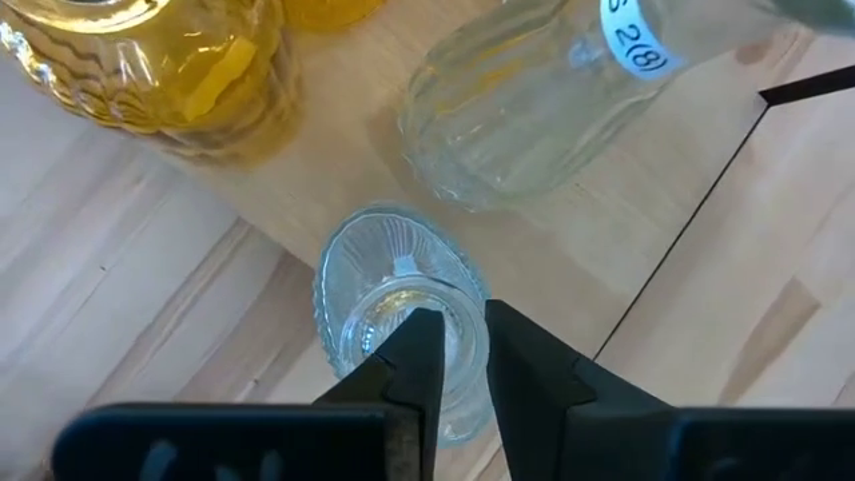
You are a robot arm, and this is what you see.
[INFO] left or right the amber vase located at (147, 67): left
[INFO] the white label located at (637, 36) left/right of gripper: right
